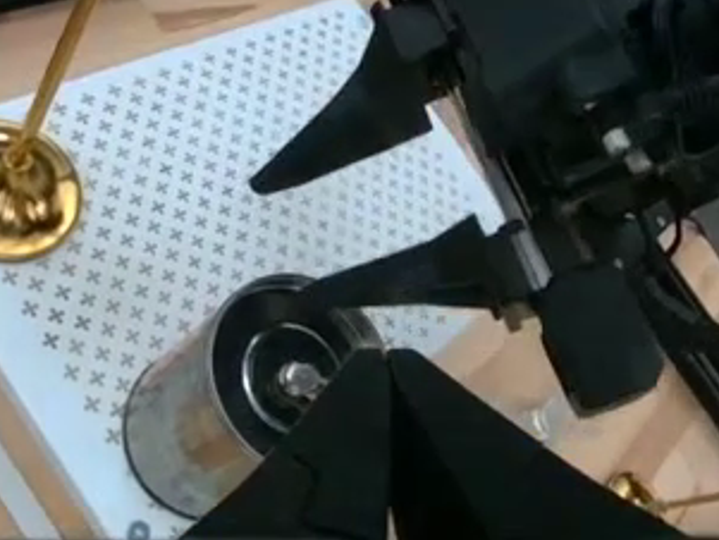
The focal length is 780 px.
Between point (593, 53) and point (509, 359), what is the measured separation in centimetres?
47.2

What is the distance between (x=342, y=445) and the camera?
7.5 cm

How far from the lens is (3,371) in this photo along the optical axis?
1.010ft

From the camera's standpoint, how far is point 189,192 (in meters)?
0.391

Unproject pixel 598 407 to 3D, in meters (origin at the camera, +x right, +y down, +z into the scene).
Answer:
(0.071, 0.041, 0.236)

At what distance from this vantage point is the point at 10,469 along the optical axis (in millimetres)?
417

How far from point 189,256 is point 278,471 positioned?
0.318 meters

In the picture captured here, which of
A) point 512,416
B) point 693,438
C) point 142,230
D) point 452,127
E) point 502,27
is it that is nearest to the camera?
point 502,27

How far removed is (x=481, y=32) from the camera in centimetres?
23.5

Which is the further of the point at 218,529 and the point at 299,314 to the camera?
the point at 299,314

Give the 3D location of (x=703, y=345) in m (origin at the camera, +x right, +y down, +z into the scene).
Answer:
(0.340, 0.074, 0.785)

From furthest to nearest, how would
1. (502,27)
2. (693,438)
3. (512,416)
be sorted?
(693,438), (512,416), (502,27)

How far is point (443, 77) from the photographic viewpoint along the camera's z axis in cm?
27.9

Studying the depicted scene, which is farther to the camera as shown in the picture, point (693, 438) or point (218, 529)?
point (693, 438)

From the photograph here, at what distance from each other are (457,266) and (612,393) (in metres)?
0.063

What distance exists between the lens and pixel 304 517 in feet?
0.202

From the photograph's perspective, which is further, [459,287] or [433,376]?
[459,287]

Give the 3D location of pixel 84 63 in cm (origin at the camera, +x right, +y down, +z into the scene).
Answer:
(-20.0, -15.0, 54.9)

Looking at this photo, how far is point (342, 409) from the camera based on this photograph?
3.33 inches

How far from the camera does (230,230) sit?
0.396 metres

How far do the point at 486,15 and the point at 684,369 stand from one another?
0.662 metres

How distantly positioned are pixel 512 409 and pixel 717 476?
0.890 feet

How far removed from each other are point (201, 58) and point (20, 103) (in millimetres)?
106
